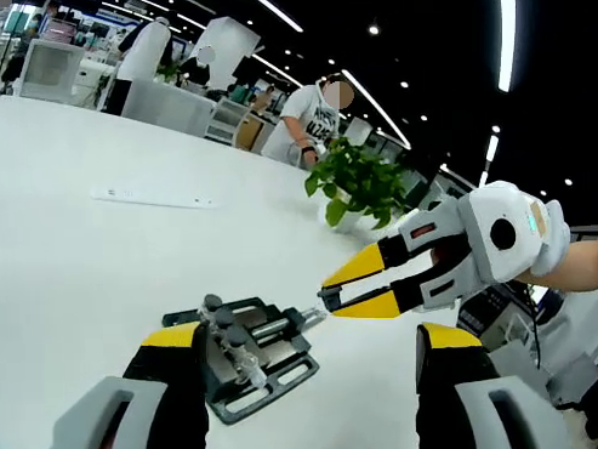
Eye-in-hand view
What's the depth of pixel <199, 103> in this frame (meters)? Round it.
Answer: Approx. 1.15 meters.
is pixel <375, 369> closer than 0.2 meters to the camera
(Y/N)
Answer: N.
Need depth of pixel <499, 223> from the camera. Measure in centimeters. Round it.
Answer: Approx. 14 centimeters.
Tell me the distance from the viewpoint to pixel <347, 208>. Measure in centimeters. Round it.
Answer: Approx. 75 centimeters.
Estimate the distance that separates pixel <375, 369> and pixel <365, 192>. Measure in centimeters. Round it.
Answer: Approx. 53 centimeters.
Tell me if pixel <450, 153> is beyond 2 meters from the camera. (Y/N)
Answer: Y.
